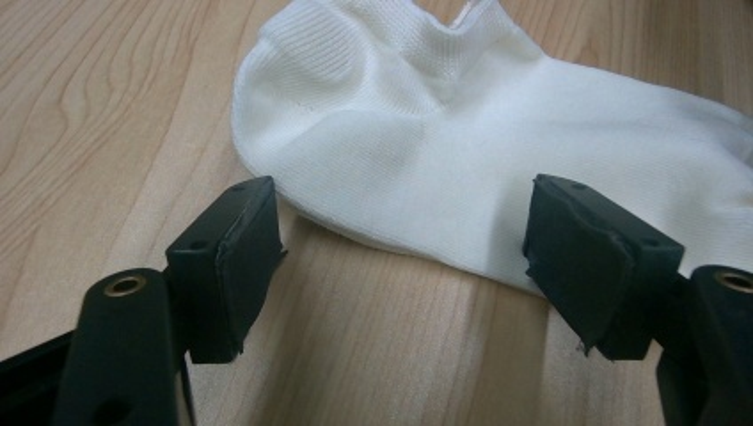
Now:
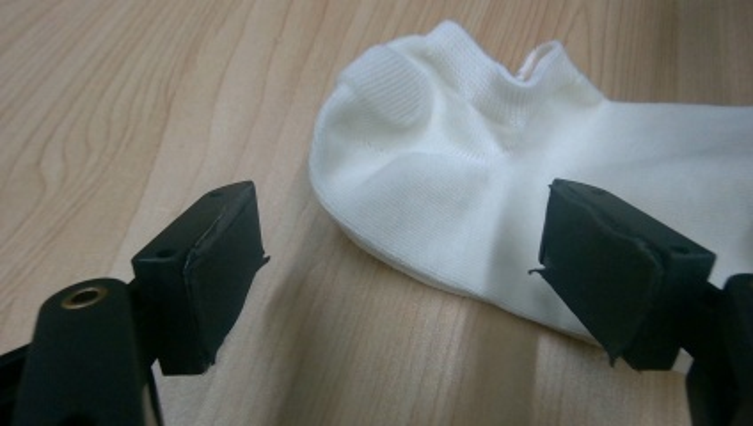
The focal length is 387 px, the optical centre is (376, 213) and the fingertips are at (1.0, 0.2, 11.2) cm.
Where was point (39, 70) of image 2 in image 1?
[59, 13]
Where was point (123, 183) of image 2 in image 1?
[146, 121]
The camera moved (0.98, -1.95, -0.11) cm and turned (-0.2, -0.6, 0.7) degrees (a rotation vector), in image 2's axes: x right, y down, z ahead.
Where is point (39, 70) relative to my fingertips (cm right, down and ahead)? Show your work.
Match in image 1: (59, 13)
Lens distortion: small
Corrected for the turn = (59, 13) rotated by (0.2, 0.6, -0.7) degrees = (63, 17)
Parallax in y = 17 − 70 = -53 px
Pixels from centre = 17 − 213 = -196 px
Depth = (focal length × move down − pixels from centre × move ahead) ÷ parallax = (387 × (-1.95) − (-196) × (-0.11)) ÷ (-53) = (-754.65 − 21.56) ÷ (-53) = -776.21 ÷ (-53) = 14.6 cm
Right of the camera = (x − centre x) × depth ÷ focal length = (39 − 376) × 14.6 ÷ 387 = -12.7 cm
Down from the camera = (y − centre y) × depth ÷ focal length = (70 − 213) × 14.6 ÷ 387 = -5.4 cm
From the fingertips = (right, down, depth) − fingertips = (-12.7, -5.4, 14.6) − (1.0, 0.2, 11.2) = (-13.7, -5.6, 3.4) cm
Between the fingers? no
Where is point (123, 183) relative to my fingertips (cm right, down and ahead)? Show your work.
Match in image 1: (146, 121)
Lens distortion: small
Corrected for the turn = (146, 121) rotated by (0.2, 0.6, -0.7) degrees = (150, 123)
Parallax in y = 123 − 183 = -60 px
Pixels from centre = 123 − 213 = -90 px
Depth = (focal length × move down − pixels from centre × move ahead) ÷ parallax = (387 × (-1.95) − (-90) × (-0.11)) ÷ (-60) = (-754.65 − 9.9) ÷ (-60) = -764.55 ÷ (-60) = 12.7 cm
Right of the camera = (x − centre x) × depth ÷ focal length = (123 − 376) × 12.7 ÷ 387 = -8.3 cm
Down from the camera = (y − centre y) × depth ÷ focal length = (183 − 213) × 12.7 ÷ 387 = -1.0 cm
From the fingertips = (right, down, depth) − fingertips = (-8.3, -1.0, 12.7) − (1.0, 0.2, 11.2) = (-9.3, -1.2, 1.5) cm
Between the fingers? no
